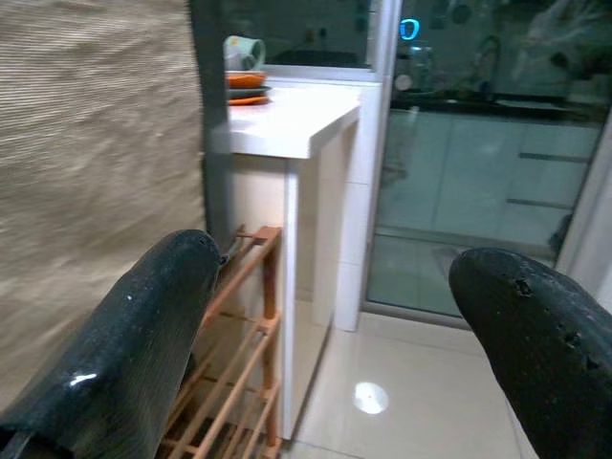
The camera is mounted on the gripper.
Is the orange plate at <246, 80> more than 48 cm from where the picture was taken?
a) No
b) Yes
b)
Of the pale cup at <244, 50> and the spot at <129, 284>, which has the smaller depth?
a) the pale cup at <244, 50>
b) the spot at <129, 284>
b)
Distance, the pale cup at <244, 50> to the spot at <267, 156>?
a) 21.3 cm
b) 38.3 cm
b)
